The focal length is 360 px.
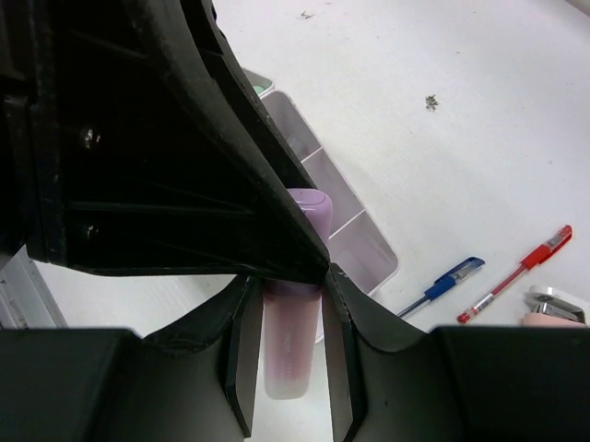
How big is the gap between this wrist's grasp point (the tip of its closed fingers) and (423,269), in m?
0.227

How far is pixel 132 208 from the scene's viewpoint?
94 millimetres

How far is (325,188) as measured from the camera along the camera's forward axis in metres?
0.278

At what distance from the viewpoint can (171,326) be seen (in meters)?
0.083

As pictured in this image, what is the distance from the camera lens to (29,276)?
0.341 metres

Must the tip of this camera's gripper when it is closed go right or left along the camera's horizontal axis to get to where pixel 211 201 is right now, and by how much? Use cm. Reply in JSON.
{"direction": "left", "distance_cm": 2.3}

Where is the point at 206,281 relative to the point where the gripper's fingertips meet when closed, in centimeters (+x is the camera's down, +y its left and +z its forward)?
(3.6, 7.9, 18.7)

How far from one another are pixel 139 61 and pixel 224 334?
0.193 feet

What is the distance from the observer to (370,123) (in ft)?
1.313

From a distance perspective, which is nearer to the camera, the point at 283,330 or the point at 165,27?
the point at 165,27

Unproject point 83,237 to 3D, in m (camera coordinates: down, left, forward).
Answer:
(0.005, 0.056, 0.097)

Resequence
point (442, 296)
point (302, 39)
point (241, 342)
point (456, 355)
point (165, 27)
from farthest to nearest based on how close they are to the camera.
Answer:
point (302, 39)
point (442, 296)
point (241, 342)
point (165, 27)
point (456, 355)

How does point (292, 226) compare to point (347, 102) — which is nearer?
point (292, 226)

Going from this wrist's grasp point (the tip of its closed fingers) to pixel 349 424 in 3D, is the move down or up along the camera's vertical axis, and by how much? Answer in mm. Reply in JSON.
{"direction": "down", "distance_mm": 20}

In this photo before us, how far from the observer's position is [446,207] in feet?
1.188

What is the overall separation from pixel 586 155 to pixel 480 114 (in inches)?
4.57

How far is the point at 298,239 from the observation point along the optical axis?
0.116m

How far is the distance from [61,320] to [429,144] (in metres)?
0.401

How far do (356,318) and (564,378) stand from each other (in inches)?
2.25

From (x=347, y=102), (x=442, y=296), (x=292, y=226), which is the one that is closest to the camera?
(x=292, y=226)

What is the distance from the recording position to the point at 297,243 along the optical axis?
117 mm

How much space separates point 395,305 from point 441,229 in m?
0.089

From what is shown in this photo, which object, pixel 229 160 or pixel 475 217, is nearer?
pixel 229 160

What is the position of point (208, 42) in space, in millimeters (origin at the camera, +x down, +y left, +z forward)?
(-50, 24, 102)

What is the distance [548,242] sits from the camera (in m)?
0.342

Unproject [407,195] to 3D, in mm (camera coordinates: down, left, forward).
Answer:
(-24, -117, 367)

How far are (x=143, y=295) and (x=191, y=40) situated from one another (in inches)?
11.75
